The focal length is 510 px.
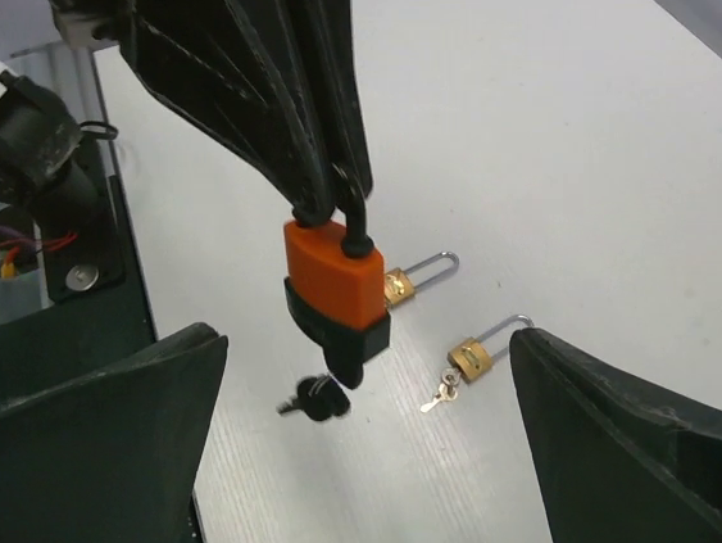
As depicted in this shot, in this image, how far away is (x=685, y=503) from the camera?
2.57 inches

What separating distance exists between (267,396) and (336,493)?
96 millimetres

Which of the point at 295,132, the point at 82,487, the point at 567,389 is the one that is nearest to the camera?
the point at 82,487

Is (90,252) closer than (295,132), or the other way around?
(295,132)

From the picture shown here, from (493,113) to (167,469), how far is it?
536 mm

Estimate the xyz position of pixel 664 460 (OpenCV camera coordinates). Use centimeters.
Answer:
(4.3, 2.7, 7.0)

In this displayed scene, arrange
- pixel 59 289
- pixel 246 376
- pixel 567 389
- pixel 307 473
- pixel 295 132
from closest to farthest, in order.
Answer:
pixel 567 389
pixel 295 132
pixel 307 473
pixel 246 376
pixel 59 289

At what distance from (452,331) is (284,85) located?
0.333m

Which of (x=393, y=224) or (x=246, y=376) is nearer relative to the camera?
(x=246, y=376)

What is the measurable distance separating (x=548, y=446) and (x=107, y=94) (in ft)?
2.157

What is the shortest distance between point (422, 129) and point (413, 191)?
0.287 ft

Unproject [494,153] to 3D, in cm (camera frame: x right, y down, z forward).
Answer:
(14.2, -12.6, 53.2)

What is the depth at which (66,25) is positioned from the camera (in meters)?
0.148

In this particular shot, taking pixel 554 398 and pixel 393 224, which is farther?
pixel 393 224

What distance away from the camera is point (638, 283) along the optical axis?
1.476 feet

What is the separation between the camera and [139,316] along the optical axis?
0.460 meters

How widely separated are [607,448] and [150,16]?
0.522ft

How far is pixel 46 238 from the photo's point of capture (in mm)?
499

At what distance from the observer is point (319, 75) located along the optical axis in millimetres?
143

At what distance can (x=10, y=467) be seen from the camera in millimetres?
63

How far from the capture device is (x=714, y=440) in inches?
2.41

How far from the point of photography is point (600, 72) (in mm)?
584

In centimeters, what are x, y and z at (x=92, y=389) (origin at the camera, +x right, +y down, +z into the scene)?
(-4.8, 2.1, 9.1)
